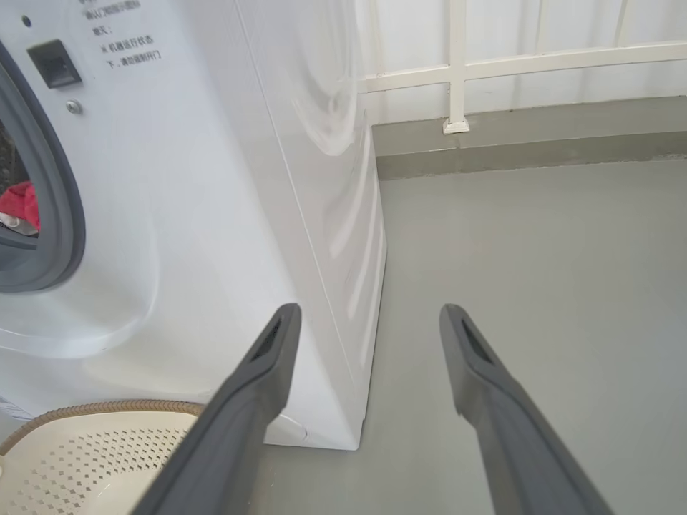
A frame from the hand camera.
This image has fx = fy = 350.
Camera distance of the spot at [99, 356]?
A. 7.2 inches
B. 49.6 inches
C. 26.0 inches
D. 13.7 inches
D.
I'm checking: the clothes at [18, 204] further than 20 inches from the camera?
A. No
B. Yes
A.
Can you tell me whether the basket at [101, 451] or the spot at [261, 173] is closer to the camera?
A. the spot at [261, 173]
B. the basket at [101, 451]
A.
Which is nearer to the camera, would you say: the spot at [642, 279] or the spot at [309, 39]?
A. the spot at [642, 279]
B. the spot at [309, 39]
B.
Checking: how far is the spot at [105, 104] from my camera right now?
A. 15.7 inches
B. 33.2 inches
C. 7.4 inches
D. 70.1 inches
C.
